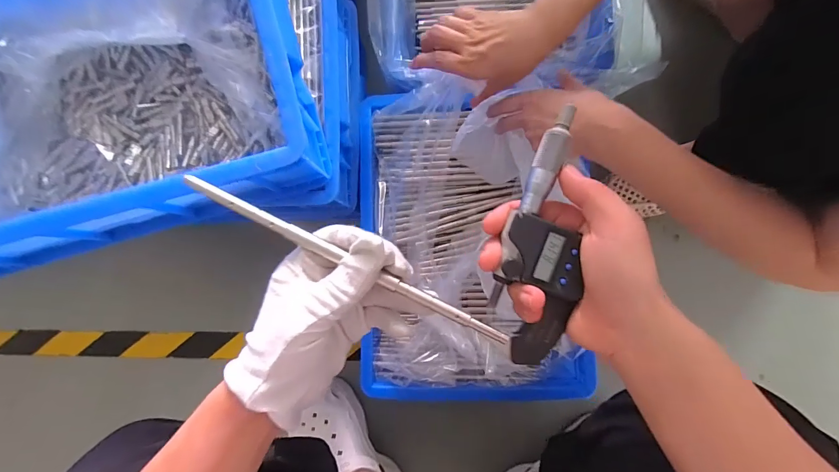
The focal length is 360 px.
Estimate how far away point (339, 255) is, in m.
0.209
